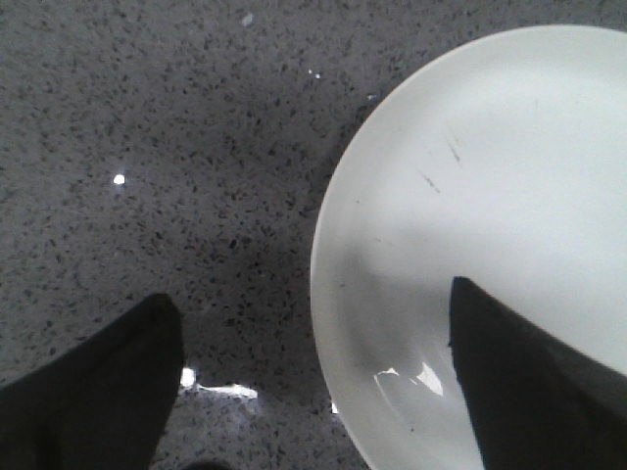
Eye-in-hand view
camera-to-spot at (43, 269) distance:
174 millimeters
depth at the spot at (486, 164):
183 millimeters
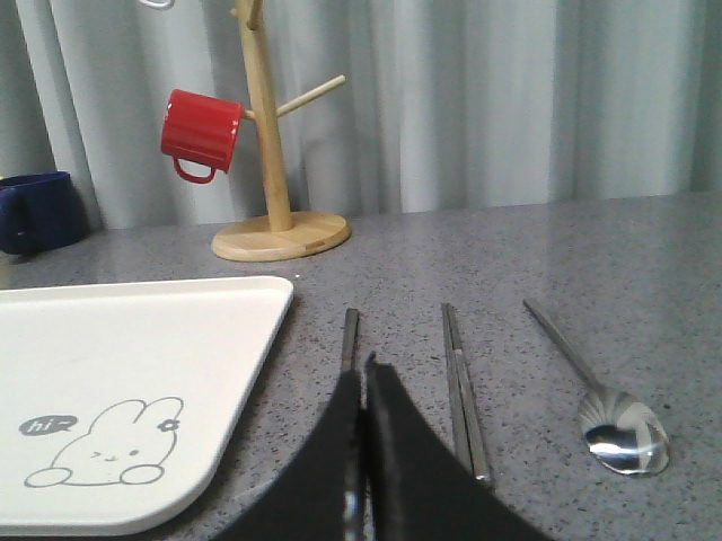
camera-to-spot at (369, 468) distance:
92 millimeters
depth at the spot at (46, 487):
262 millimeters
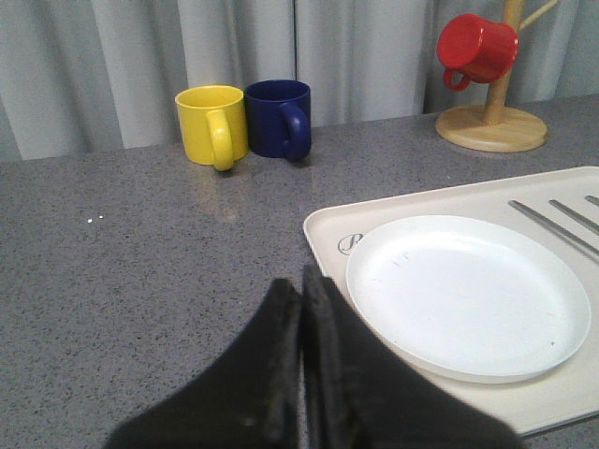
camera-to-spot at (185, 167) distance:
602 millimeters
depth at the spot at (328, 343):
86 millimeters
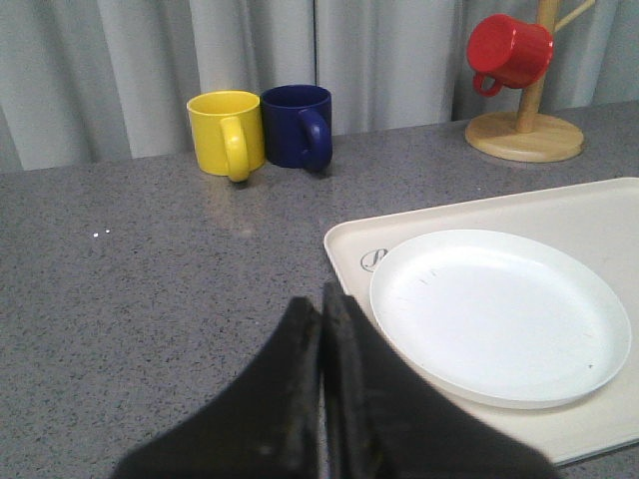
camera-to-spot at (393, 290) distance:
406 millimeters
depth at the spot at (439, 114):
717 millimeters
